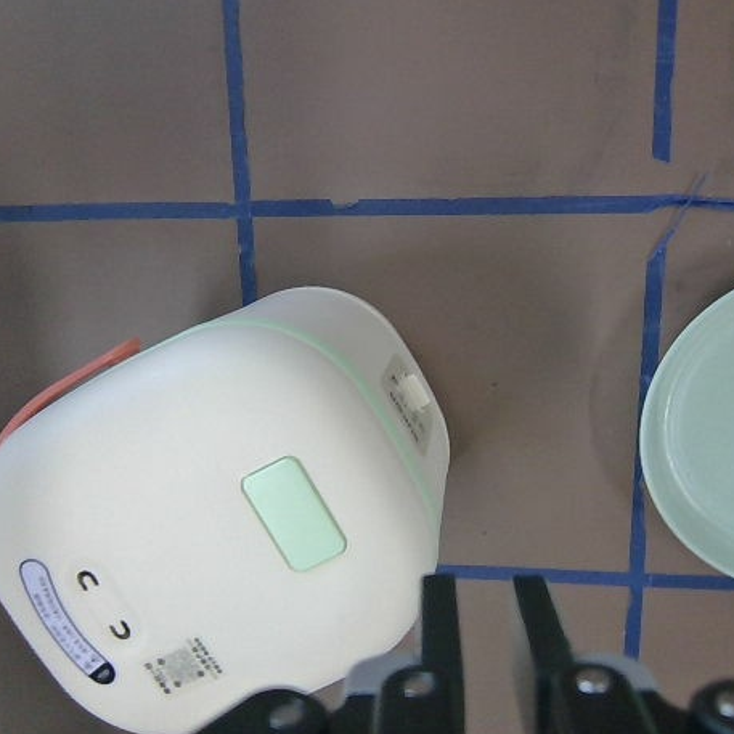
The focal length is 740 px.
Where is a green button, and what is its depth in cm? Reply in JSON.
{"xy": [285, 498], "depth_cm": 28.7}
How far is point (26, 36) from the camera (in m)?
0.438
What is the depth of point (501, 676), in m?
0.506
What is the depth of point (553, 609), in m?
0.143
